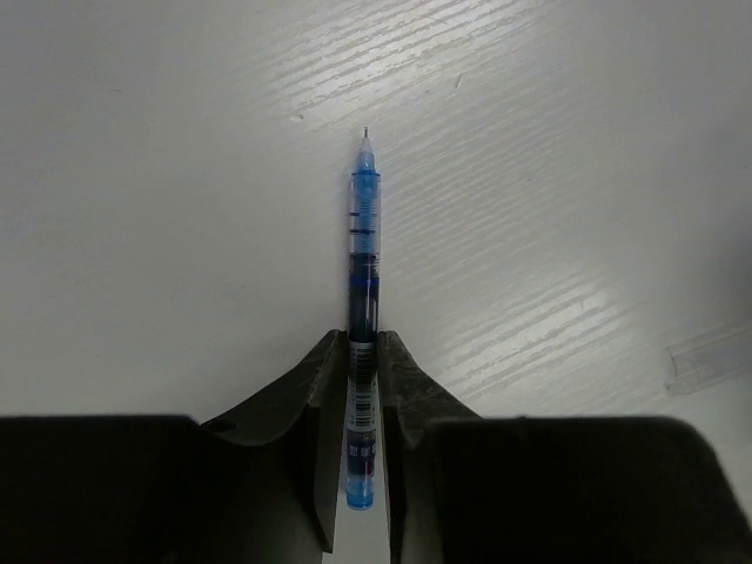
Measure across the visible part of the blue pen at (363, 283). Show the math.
Physical size ≈ 12.4 cm
Edge pixels: (361, 509), (365, 128)
Size in the image = √((365 - 361)² + (509 - 128)²) = 381 px
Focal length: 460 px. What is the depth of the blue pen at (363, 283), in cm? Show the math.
Depth = focal length · physical size / size in the image = 460 · 12.4 / 381 = 15.0 cm
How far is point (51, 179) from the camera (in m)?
0.14
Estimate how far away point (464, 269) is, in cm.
15.1
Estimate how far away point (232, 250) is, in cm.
14.4
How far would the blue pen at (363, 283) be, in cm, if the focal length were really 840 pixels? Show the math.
Depth = focal length · physical size / size in the image = 840 · 12.4 / 381 = 27.3 cm
